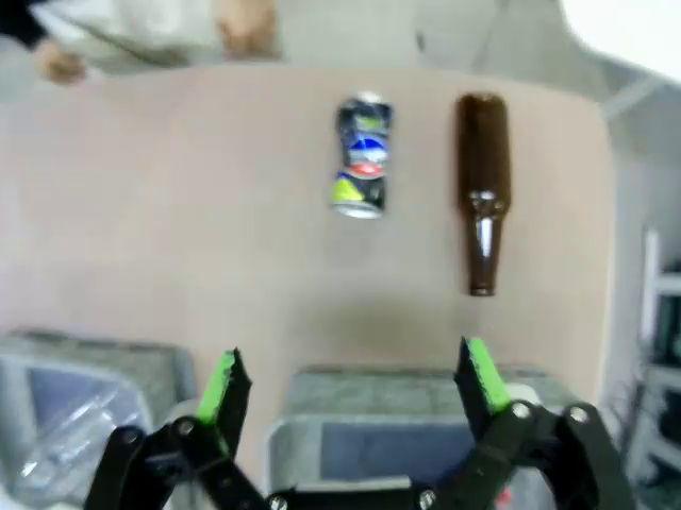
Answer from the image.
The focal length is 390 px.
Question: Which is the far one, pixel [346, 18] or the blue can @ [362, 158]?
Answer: pixel [346, 18]

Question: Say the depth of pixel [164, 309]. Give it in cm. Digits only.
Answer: 37.7

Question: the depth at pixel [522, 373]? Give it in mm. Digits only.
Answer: 359

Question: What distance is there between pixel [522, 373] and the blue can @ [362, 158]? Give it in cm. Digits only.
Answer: 26.8

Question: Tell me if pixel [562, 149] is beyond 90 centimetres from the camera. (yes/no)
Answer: No.

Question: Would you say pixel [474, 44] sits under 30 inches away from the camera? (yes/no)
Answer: No.

